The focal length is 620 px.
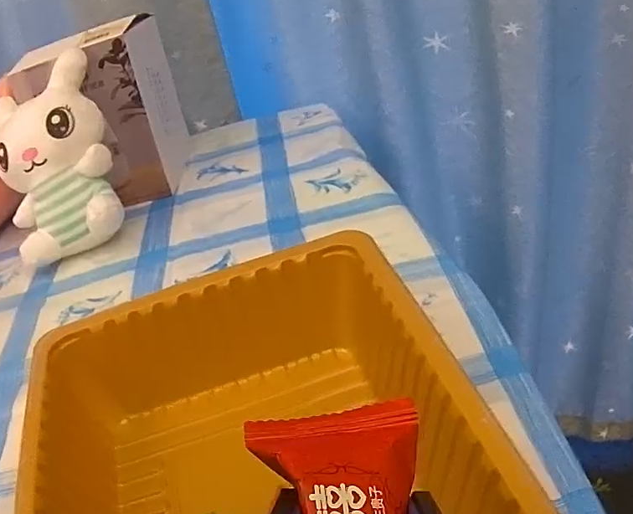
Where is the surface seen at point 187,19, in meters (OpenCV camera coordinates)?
(-0.162, -0.304, 0.747)

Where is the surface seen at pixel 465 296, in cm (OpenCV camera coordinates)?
(9.8, 2.5, 40.8)

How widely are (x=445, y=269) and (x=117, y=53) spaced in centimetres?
37.4

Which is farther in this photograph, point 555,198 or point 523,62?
point 555,198

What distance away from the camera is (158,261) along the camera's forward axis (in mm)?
532

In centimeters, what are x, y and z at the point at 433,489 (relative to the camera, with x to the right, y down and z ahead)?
(5.5, 10.8, 27.8)

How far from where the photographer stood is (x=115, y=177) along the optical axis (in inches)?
24.22

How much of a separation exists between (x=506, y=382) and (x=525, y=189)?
51.7cm

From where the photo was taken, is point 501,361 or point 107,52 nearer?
point 501,361

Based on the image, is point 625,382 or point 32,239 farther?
point 625,382

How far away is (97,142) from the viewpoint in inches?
21.68

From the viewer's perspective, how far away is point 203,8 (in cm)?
74.9

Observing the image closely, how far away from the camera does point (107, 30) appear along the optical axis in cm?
58.3

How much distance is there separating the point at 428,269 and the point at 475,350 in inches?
3.57

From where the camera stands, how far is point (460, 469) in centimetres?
24.7

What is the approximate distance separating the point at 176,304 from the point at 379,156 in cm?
51.8

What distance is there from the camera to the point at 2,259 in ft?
2.039

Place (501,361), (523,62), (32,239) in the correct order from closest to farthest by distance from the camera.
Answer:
(501,361)
(32,239)
(523,62)

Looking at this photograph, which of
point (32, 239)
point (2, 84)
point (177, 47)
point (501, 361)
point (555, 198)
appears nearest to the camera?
point (501, 361)

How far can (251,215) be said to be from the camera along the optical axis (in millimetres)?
566

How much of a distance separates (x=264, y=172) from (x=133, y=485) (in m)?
0.386

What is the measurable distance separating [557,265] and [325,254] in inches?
24.53

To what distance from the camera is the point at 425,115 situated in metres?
0.798
